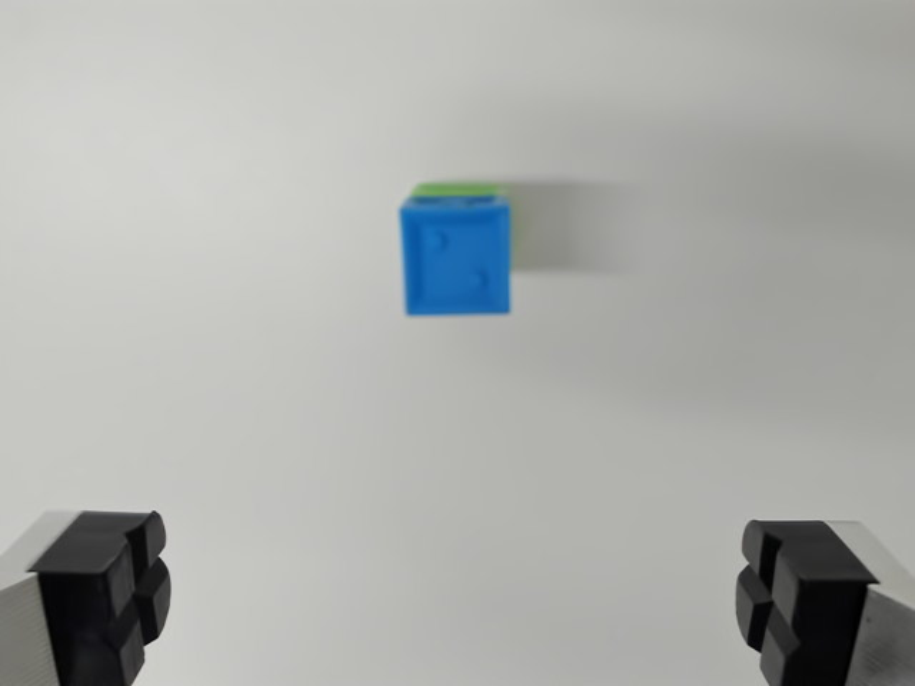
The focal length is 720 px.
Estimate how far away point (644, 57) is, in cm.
42.7
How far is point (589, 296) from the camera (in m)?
0.467
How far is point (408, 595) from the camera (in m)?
0.529
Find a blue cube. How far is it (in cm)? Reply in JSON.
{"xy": [455, 236], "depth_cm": 35.4}
